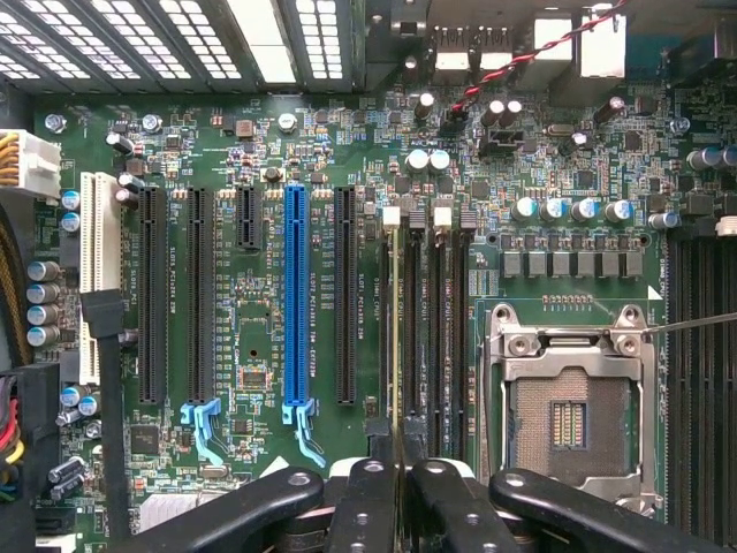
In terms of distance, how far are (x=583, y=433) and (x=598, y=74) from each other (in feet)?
0.479

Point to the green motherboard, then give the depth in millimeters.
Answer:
(266, 288), 196 millimeters

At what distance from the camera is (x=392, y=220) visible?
0.177 meters

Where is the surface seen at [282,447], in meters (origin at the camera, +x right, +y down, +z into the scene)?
(-0.037, 0.071, 0.195)

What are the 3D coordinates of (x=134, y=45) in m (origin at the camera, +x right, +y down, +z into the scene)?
(-0.082, -0.083, 0.158)

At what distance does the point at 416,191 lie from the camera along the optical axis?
196 millimetres

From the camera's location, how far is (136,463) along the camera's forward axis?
19.6cm

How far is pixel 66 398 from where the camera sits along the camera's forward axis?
0.187 meters

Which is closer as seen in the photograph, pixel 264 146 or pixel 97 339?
pixel 97 339

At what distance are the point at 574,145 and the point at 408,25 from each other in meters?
0.083

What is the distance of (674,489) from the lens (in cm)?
19.4

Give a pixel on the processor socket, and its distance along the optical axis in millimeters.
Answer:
(570, 415), 195 millimeters

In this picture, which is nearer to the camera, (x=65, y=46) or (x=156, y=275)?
(x=65, y=46)

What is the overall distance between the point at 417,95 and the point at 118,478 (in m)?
0.208

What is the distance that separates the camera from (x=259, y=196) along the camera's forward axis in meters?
0.192

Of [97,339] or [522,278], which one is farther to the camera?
[522,278]

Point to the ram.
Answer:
(395, 347)

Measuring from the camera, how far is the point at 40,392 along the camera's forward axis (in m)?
0.183

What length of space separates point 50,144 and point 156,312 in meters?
0.084

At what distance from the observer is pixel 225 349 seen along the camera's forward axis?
0.642 feet
